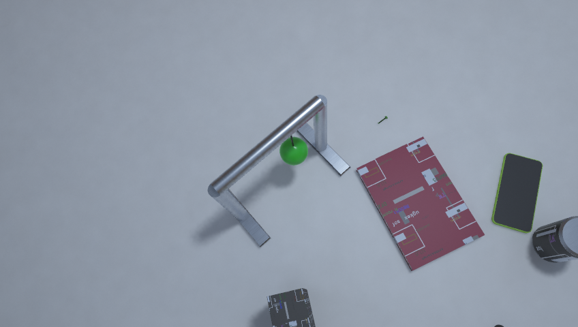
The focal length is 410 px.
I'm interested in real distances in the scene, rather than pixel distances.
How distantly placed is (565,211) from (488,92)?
30.0 cm

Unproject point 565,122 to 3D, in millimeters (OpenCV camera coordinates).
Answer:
(606, -89, 899)

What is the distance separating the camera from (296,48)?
101.6 cm

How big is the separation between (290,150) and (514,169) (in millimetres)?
485

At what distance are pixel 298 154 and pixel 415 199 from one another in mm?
274

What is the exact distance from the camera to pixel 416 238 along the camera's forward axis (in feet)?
2.740

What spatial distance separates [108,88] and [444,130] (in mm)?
814

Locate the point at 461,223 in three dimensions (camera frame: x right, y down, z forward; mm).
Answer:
(352, 123, 836)

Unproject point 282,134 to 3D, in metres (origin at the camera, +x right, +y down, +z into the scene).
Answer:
(-0.011, -0.048, 0.684)

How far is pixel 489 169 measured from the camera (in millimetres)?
882

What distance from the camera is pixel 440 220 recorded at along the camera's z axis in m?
0.842

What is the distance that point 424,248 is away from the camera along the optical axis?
2.714 ft

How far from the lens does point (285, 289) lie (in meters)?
0.842

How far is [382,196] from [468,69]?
0.375 meters

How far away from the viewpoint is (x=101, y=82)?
1.034 metres

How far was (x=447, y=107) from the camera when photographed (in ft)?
3.064

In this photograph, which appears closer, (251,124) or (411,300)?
(411,300)

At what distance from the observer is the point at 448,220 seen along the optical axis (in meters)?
0.840

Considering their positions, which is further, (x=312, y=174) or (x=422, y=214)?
(x=312, y=174)

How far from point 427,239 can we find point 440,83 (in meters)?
0.368
